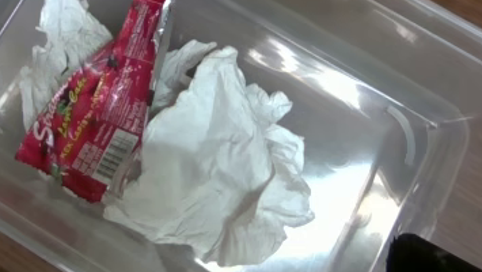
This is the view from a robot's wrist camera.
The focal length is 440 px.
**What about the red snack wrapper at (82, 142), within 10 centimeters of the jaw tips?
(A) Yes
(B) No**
B

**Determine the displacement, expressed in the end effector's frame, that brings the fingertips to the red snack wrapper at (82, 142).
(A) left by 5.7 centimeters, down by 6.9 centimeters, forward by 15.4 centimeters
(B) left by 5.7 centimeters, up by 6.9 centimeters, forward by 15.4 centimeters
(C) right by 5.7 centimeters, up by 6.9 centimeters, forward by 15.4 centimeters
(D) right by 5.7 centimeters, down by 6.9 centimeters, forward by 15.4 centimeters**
A

